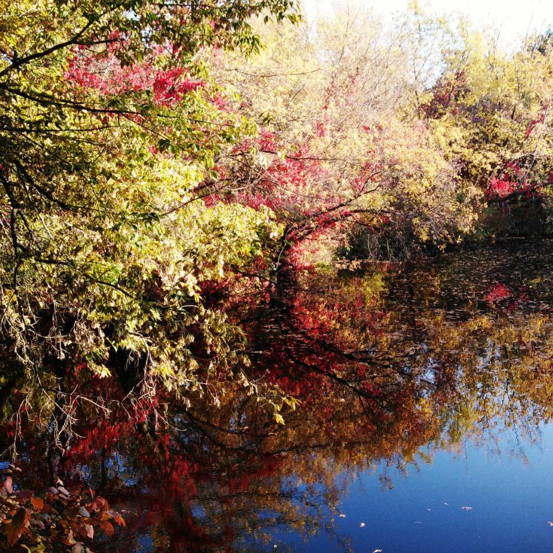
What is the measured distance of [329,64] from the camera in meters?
19.8

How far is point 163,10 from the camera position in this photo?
20.9 feet

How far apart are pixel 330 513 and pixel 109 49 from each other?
5480 mm

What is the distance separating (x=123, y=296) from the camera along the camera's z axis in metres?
6.82

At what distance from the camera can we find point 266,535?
21.7 feet

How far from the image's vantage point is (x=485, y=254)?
28126 millimetres

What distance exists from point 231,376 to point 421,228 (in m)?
13.7

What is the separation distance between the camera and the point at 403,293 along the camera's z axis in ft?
65.9

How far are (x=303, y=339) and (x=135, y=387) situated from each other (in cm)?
480

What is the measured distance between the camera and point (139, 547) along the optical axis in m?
6.41

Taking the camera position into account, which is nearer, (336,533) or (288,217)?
(336,533)

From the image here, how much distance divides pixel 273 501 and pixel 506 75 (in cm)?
2794

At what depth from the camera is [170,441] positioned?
9315mm

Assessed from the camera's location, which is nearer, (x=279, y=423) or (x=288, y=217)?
(x=279, y=423)

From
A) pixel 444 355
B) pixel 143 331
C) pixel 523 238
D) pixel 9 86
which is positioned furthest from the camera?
pixel 523 238

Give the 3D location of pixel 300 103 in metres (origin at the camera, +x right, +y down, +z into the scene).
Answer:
(0.60, -4.17, 15.28)

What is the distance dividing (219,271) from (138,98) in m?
3.65

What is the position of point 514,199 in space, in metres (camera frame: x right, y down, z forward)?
(12.30, -3.98, 31.61)

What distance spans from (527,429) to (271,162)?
26.1 feet

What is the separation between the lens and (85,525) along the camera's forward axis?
3.07m

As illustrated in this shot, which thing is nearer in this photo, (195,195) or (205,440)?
(205,440)

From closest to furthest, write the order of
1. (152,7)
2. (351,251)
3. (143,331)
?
1. (152,7)
2. (143,331)
3. (351,251)

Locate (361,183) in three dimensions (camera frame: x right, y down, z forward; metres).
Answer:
(2.64, -2.85, 19.09)
